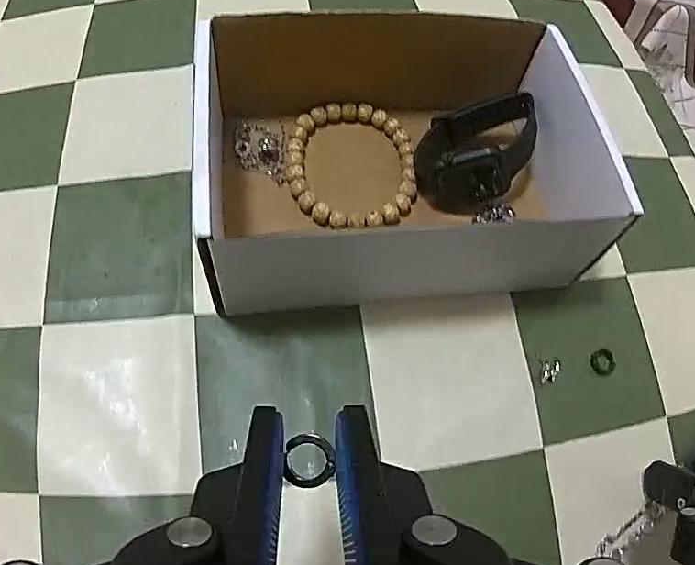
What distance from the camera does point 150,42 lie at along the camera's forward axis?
12.72 inches

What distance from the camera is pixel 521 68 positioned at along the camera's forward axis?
0.291 m

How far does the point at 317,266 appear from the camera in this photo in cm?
22.0

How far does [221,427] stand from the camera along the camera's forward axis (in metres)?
0.233

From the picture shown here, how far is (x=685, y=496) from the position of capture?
19.7cm

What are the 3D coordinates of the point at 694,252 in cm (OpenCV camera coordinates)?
(21.6, -1.7, 30.2)

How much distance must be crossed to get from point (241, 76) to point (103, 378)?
164 millimetres

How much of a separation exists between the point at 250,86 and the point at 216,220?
0.106 metres

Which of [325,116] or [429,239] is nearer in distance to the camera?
[429,239]

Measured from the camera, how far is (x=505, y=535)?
22.5 cm

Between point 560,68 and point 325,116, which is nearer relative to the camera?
point 560,68

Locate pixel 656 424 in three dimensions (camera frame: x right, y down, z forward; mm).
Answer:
(161, 73, 254)

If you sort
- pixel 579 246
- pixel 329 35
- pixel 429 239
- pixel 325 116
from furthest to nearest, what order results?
pixel 325 116 → pixel 329 35 → pixel 579 246 → pixel 429 239

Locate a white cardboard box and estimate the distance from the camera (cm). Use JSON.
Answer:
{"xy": [391, 261], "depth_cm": 22.5}

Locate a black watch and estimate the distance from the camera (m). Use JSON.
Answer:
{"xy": [474, 153], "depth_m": 0.259}

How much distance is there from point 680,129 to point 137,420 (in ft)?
1.287

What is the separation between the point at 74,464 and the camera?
8.52 inches

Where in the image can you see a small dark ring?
(308, 462)

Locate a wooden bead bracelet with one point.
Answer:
(357, 167)

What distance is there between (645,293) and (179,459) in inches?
10.04

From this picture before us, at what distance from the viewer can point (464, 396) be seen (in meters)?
0.251
